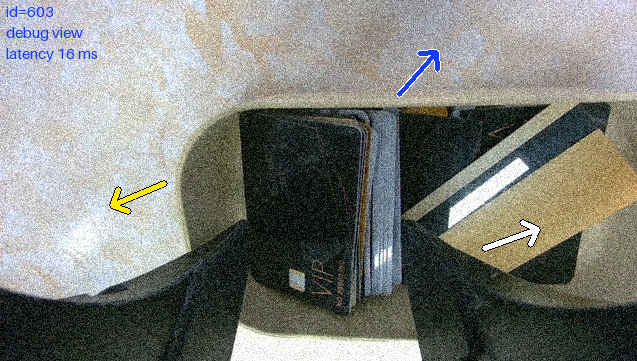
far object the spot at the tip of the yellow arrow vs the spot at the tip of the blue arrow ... The spot at the tip of the yellow arrow
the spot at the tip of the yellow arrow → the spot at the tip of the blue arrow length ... 184 mm
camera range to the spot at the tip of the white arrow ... 143 mm
